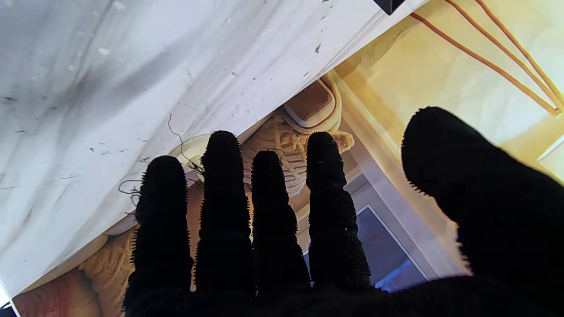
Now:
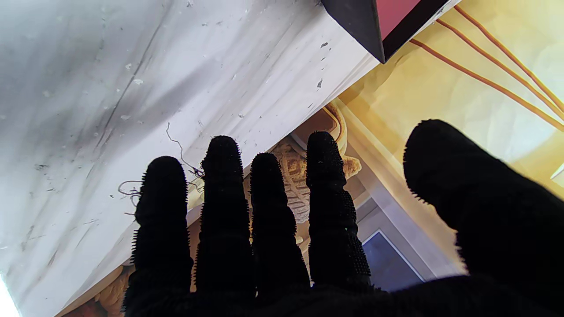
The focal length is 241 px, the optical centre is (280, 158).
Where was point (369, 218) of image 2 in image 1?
[360, 193]
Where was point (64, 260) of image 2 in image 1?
[41, 219]
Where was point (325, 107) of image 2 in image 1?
[320, 80]
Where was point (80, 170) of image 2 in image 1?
[54, 111]
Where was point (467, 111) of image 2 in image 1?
[463, 90]
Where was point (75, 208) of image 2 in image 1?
[51, 159]
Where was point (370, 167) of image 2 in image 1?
[363, 142]
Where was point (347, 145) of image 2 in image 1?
[341, 119]
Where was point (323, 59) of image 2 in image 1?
[323, 18]
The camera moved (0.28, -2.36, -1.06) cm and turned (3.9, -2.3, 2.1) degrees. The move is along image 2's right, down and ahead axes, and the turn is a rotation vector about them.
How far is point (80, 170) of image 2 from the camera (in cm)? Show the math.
In image 1: (54, 111)
Lens distortion: small
Without the rotation = (54, 111) rotated by (-3.9, 2.3, -2.1) degrees = (72, 137)
Shift in y = 137 - 170 = -33 px
Pixels from centre = 137 - 158 = -21 px
Depth = (focal length * move down - pixels from centre * move ahead) / shift = (241 * (-2.36) - (-21) * (-1.06)) / (-33) = (-568.76 - 22.26) / (-33) = -591.02 / (-33) = 17.9 cm
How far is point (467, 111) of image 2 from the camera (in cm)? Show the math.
In image 1: (463, 90)
Lens distortion: small
Without the rotation = (463, 90) rotated by (-3.9, 2.3, -2.1) degrees = (473, 99)
Shift in y = 99 - 111 = -12 px
Pixels from centre = 99 - 158 = -59 px
Depth = (focal length * move down - pixels from centre * move ahead) / shift = (241 * (-2.36) - (-59) * (-1.06)) / (-12) = (-568.76 - 62.54) / (-12) = -631.3 / (-12) = 52.6 cm
